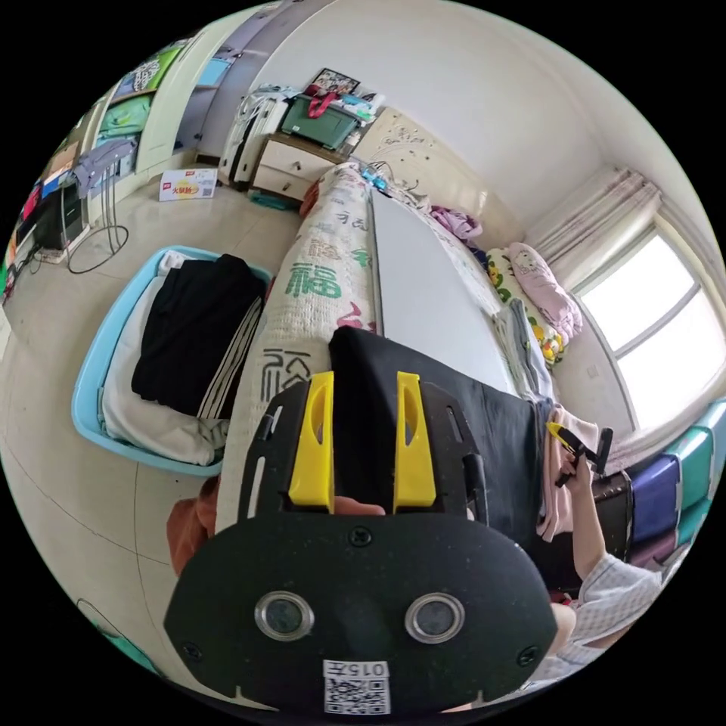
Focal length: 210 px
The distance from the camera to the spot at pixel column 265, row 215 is 1.086 metres.
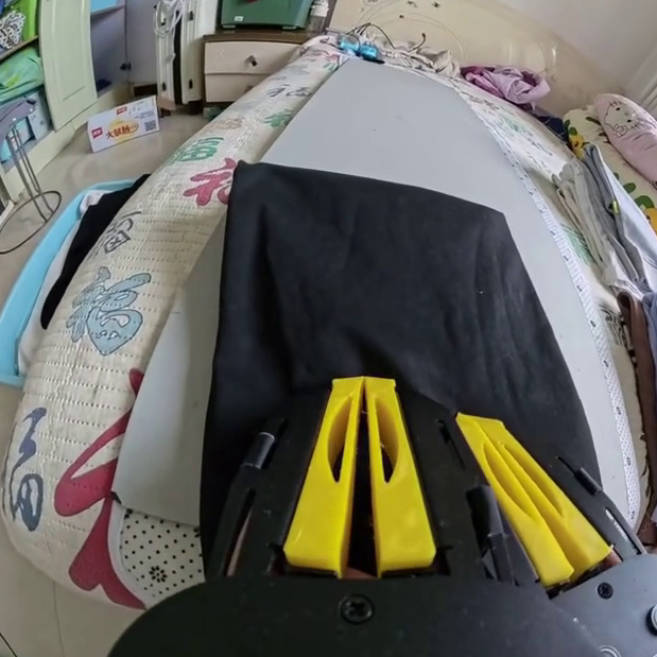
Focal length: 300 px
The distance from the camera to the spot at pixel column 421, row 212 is 0.260 metres.
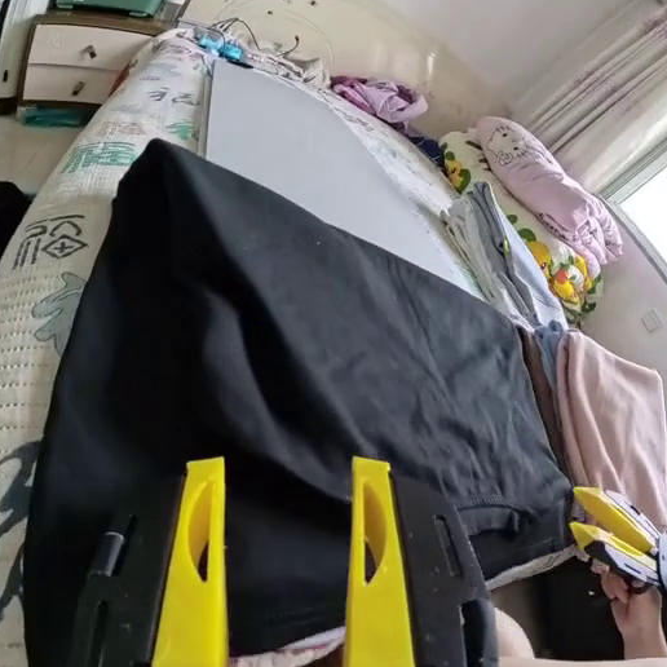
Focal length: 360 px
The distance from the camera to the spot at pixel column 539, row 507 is 0.328 metres.
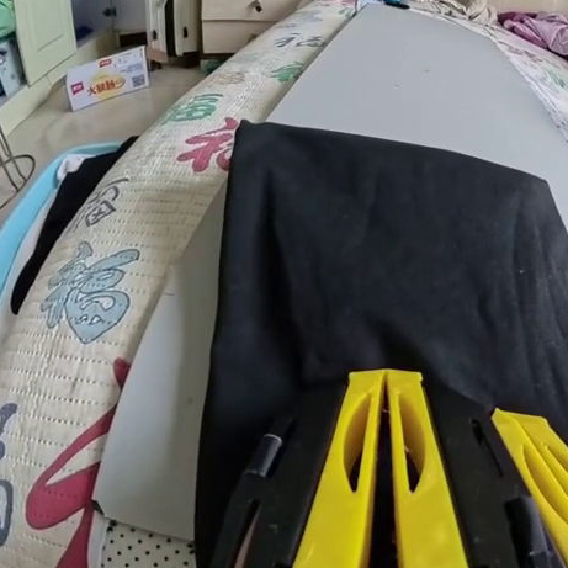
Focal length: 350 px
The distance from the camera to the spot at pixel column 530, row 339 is 0.182 metres.
